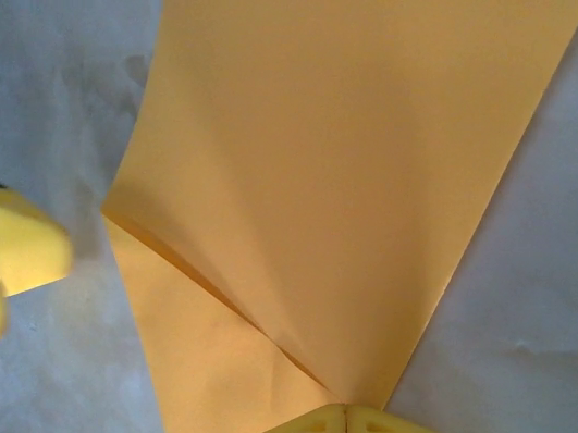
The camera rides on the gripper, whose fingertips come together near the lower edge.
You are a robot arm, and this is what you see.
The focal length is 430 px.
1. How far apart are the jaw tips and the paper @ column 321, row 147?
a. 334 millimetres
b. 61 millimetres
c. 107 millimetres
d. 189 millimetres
b
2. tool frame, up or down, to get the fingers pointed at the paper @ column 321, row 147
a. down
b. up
b
